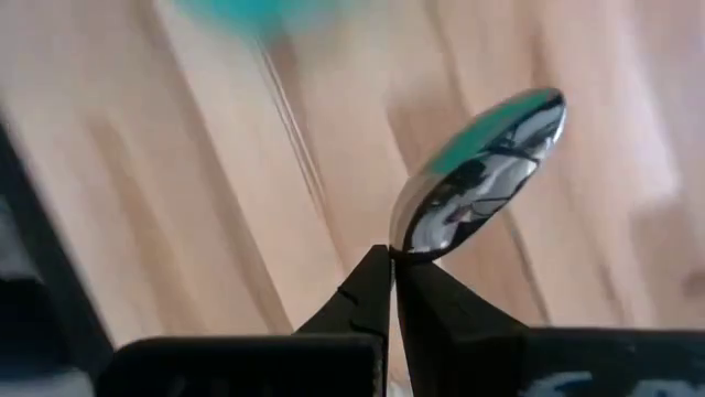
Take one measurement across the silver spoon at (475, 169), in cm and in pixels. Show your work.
Real size ~ 2.3 cm
Endpoints: (449, 142), (507, 202)
Size in pixels = sqrt((507 - 449)**2 + (202 - 142)**2) = 83 px
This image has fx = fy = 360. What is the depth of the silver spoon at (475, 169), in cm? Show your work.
Depth = focal length * real size / size in pixels = 360 * 2.3 / 83 = 10.0 cm
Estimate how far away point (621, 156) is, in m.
0.187
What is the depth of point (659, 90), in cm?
18.4
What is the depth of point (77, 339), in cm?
19.4
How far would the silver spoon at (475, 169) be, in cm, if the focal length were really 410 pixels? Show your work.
Depth = focal length * real size / size in pixels = 410 * 2.3 / 83 = 11.4 cm
